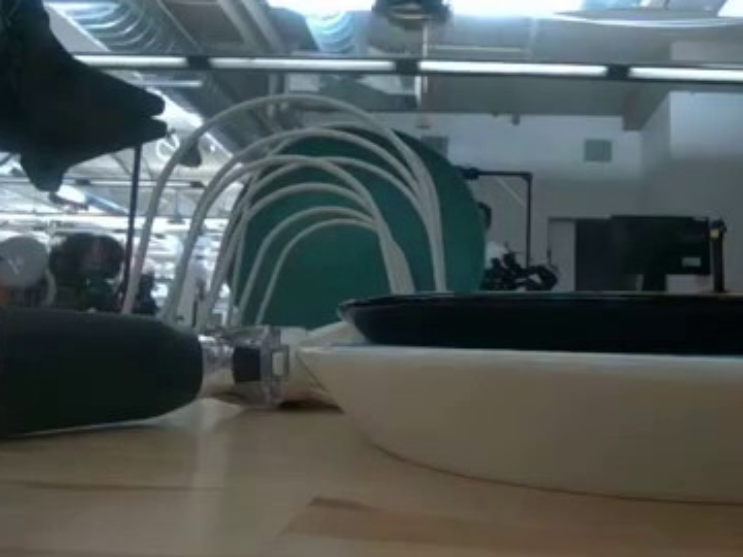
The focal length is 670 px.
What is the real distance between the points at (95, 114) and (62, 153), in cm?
5.5
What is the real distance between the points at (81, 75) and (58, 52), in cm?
1.7
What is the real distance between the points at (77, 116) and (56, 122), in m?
0.01
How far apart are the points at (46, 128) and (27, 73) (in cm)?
7.7
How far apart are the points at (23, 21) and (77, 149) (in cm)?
9.0
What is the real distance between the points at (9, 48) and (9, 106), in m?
0.04
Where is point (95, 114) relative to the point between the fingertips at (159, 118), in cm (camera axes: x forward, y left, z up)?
-4.0, 2.3, -0.7
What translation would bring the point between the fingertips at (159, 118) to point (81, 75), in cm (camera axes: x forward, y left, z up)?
-3.8, 3.3, 1.8
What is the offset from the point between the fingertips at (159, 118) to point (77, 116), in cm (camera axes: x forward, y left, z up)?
-4.4, 3.2, -0.9
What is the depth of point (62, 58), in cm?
41.6
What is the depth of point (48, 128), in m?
0.46
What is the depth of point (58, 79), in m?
0.42
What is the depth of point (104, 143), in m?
0.46
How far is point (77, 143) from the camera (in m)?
0.46
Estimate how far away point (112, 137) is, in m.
0.46
